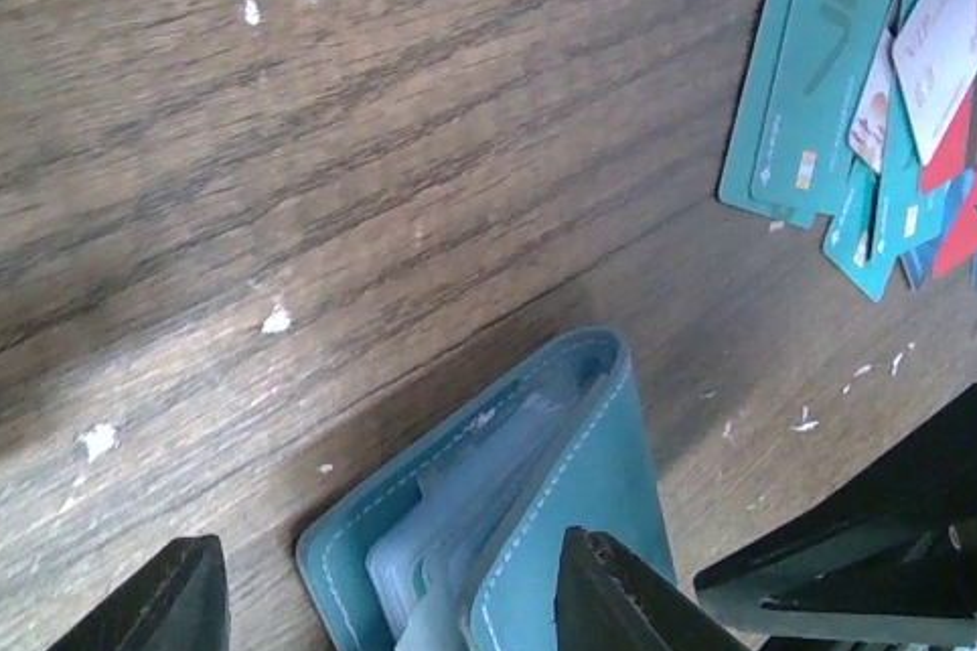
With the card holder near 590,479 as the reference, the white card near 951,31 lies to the right in the picture.
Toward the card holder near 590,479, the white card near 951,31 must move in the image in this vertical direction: down.
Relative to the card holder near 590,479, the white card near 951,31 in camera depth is farther.
